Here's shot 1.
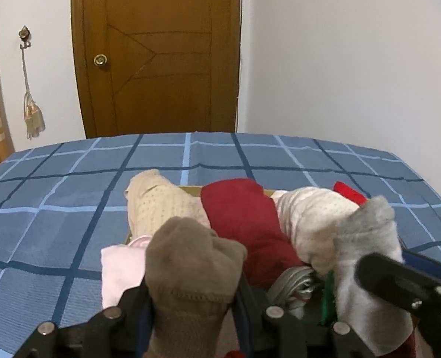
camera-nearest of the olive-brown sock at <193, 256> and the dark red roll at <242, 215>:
The olive-brown sock
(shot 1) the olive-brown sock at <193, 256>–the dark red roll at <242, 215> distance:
5.1 in
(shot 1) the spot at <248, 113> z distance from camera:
57.8 in
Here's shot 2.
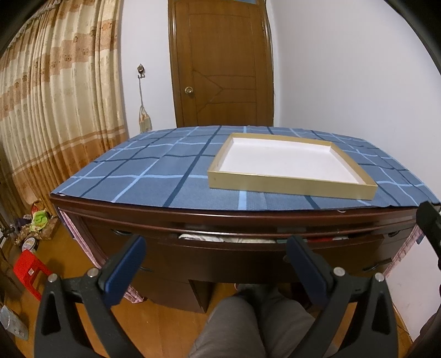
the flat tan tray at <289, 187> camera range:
9.8 in
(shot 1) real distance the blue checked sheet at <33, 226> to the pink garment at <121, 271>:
8.4 in
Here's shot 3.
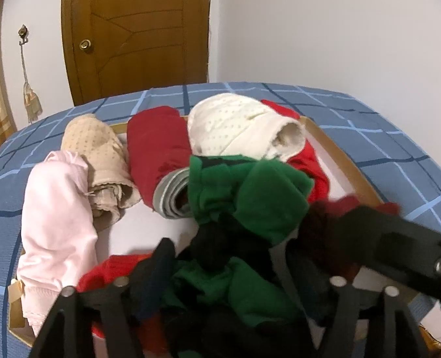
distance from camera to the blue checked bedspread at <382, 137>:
12.7 in
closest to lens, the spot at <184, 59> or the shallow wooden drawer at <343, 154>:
The shallow wooden drawer at <343, 154>
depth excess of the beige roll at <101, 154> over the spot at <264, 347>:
3.8 in
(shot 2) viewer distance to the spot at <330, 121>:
33.5 in
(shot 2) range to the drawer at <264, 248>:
10.0 in
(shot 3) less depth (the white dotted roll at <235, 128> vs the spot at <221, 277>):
The spot at <221, 277>
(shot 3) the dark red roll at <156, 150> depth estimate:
6.7 in
